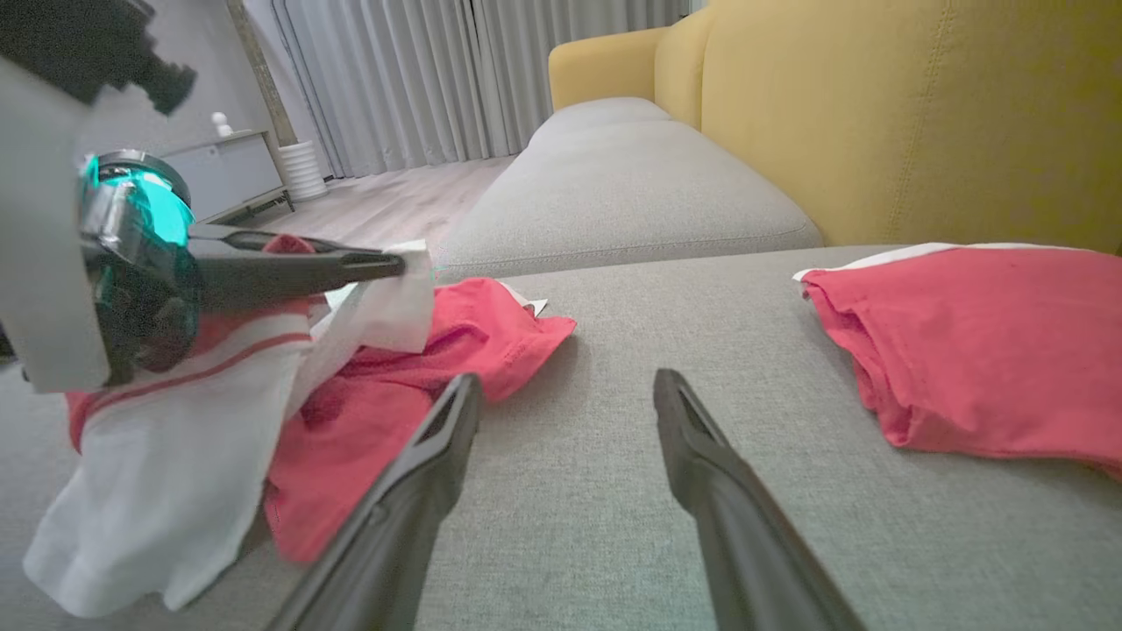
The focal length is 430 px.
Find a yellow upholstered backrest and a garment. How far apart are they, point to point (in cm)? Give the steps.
Yellow upholstered backrest: pixel (921, 112), depth ≈ 43.0 cm
Garment: pixel (348, 432), depth ≈ 19.7 cm
Gap across the image ≈ 55.0 cm
Depth gap = 43.0 - 19.7 = 23.3 cm
Distance = √(gap across the image² + depth gap²) = √(55.0² + 23.3²) = 59.7 cm
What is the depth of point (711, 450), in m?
0.080
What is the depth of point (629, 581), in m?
0.156
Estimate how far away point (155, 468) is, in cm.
15.6
